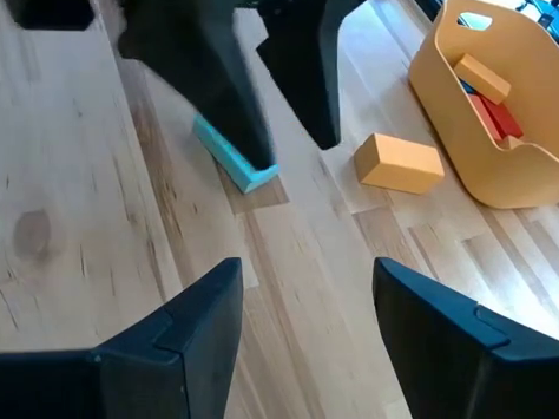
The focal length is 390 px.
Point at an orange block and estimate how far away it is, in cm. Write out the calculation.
Location: (399, 162)
Edge pixels: (354, 155), (444, 173)
Size in pixels = sqrt((444 - 354)**2 + (173 - 155)**2) = 92 px
True size ~ 7.0 cm
Depth = focal length * true size / size in pixels = 390 * 7.0 / 92 = 29.7 cm
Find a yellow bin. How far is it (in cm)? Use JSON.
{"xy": [552, 135], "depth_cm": 38.1}
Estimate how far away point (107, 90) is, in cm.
25.8
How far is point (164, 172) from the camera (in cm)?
24.2
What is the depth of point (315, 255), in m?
0.252
